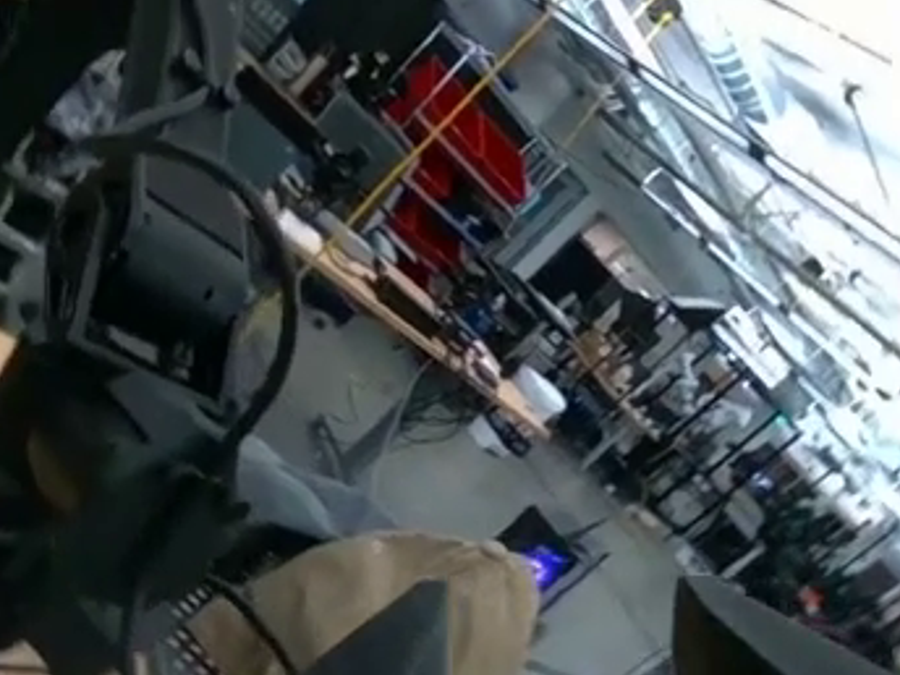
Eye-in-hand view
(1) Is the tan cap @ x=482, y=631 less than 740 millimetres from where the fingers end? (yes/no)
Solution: Yes.
